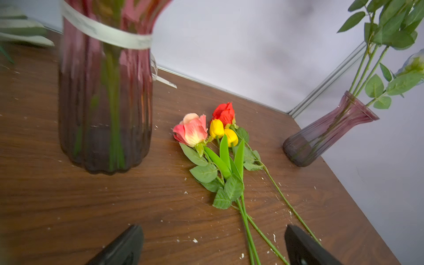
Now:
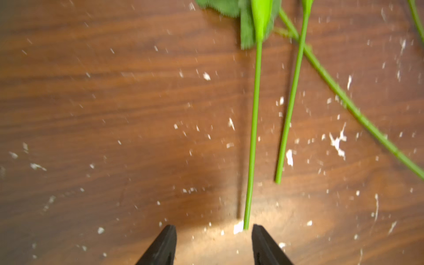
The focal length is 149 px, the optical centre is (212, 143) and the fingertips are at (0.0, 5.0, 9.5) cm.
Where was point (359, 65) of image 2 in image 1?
[276, 226]
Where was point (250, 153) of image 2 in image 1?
out of view
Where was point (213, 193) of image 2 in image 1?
out of view
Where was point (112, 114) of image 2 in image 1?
out of view
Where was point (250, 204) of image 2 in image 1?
out of view
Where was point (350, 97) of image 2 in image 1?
[277, 248]
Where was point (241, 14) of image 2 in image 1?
[218, 190]
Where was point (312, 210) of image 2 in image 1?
out of view
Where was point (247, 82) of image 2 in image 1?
[220, 242]
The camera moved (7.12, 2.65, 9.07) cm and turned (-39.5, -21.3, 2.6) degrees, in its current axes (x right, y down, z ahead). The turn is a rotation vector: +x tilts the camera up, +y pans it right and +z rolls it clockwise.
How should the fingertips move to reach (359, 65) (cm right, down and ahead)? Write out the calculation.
In image 1: (276, 226)
Lens distortion: small, but non-square pixels can throw off triangulation
Depth ≈ 17.2 cm
Right of the camera ≈ 17.0 cm
Down from the camera ≈ -8.5 cm
From the fingertips = (right, down, depth) - fingertips = (17.0, -8.5, 17.2) - (0.0, 5.0, 9.5) = (17.0, -13.5, 7.7) cm
Is that point where the fingertips would close? no
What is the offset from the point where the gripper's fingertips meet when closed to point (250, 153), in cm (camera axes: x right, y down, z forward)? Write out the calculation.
In image 1: out of view, so can't triangulate
Depth ≈ 14.2 cm
Right of the camera = (x - centre x) * depth / focal length = (250 - 212) * 14.2 / 149 = 3.6 cm
Down from the camera = (y - centre y) * depth / focal length = (153 - 143) * 14.2 / 149 = 1.0 cm
From the fingertips = (right, down, depth) - fingertips = (3.6, 1.0, 14.2) - (0.0, 5.0, 9.5) = (3.6, -4.0, 4.7) cm
Is that point where the fingertips would close? no
